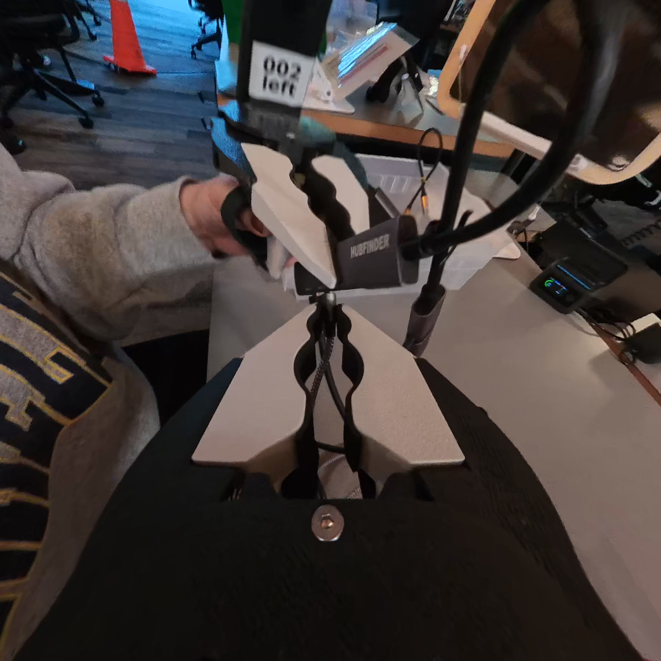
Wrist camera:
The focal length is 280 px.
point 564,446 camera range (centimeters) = 31.4
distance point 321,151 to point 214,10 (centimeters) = 436.8
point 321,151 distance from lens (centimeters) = 17.9
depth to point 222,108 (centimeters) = 17.0
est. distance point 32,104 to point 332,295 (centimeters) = 303.3
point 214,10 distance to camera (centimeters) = 288.6
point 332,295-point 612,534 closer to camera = point 332,295
